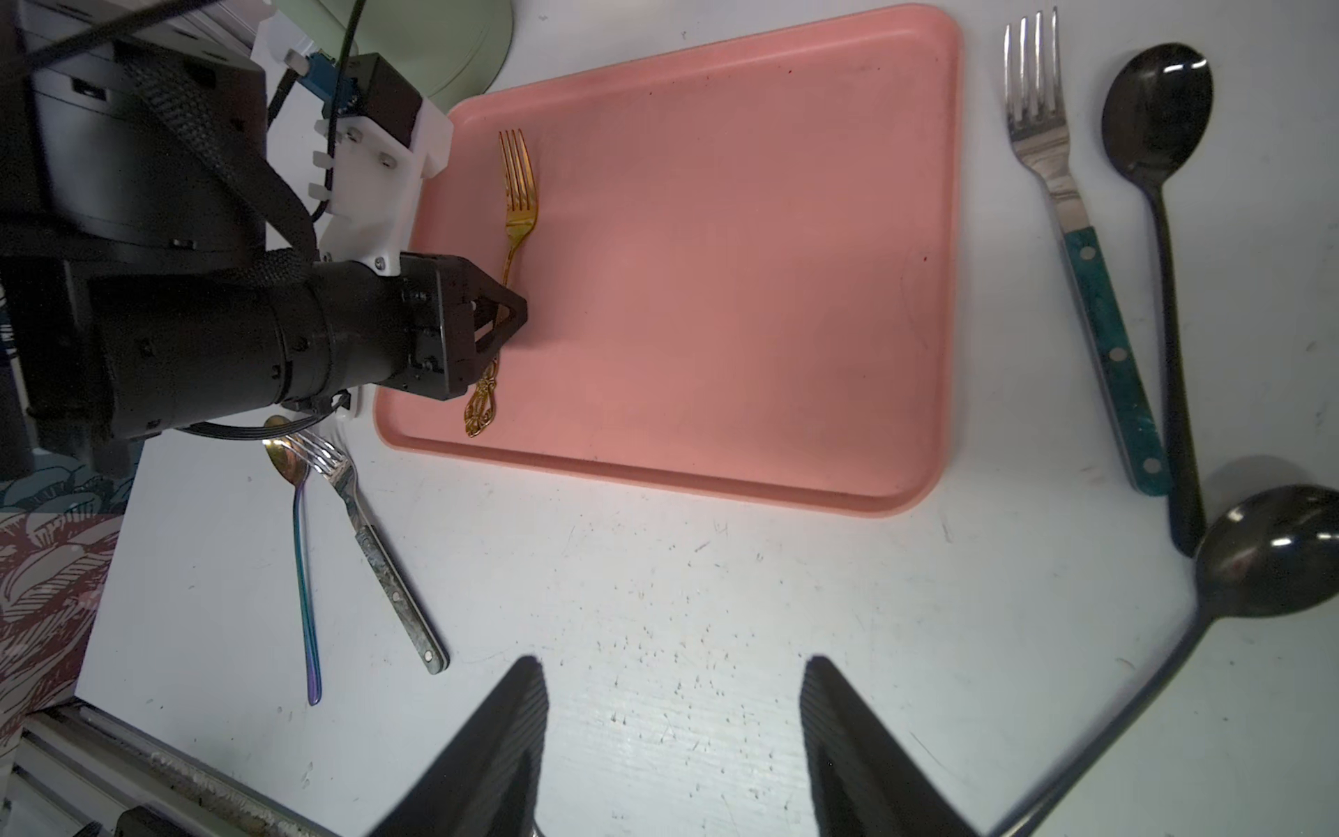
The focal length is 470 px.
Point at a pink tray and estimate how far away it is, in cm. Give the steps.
Pixel: (727, 356)
Edges: (658, 485), (680, 51)
Size in the image = sqrt((680 - 658)^2 + (485 - 51)^2) = 435 px
Physical size ≈ 27.4 cm
Depth = focal length * physical size / size in the image = 470 * 27.4 / 435 = 29.6 cm
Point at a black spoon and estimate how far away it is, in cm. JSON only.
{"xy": [1160, 100], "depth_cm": 21.1}
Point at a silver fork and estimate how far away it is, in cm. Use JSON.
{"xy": [323, 455], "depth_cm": 37.5}
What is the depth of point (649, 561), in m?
0.272
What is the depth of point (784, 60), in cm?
29.9
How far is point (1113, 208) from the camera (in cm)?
22.5
